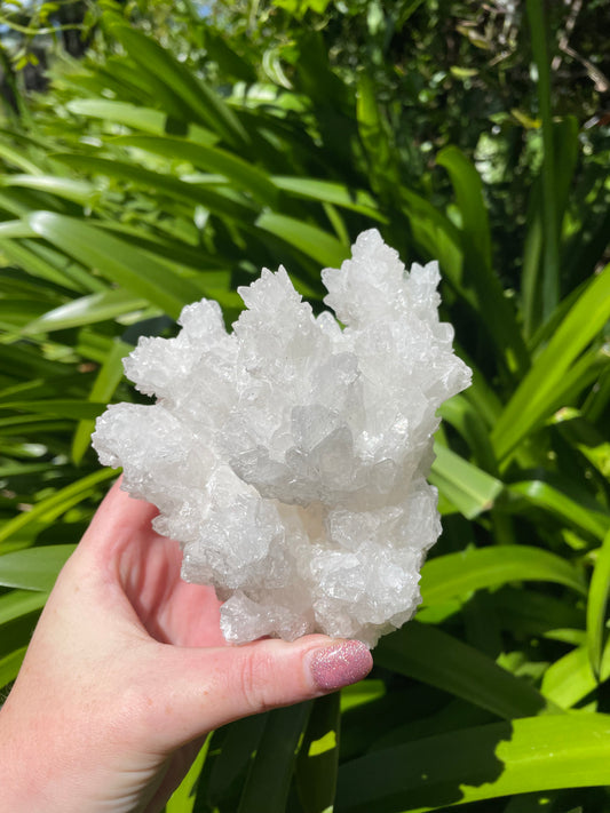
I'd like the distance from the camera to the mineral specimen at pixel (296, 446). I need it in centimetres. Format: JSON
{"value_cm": 23.0}
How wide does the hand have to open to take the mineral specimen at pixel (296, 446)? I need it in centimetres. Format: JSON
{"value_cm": 11.5}
